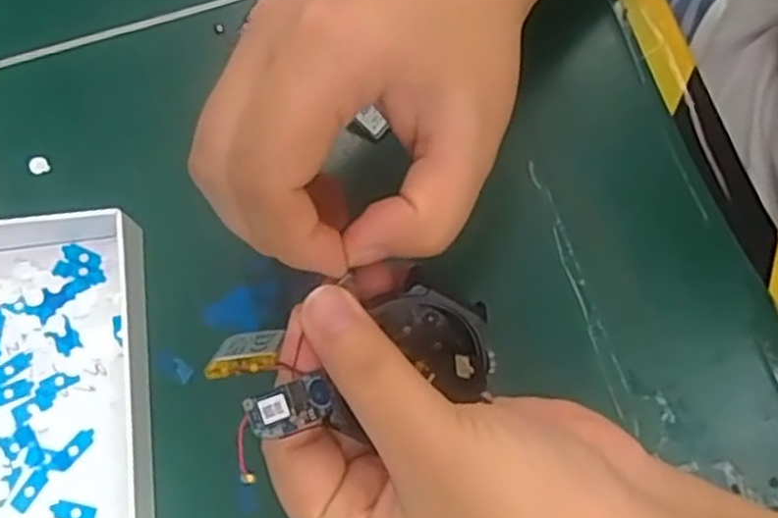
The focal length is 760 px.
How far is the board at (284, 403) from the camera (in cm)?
20.1
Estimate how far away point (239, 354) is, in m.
0.218
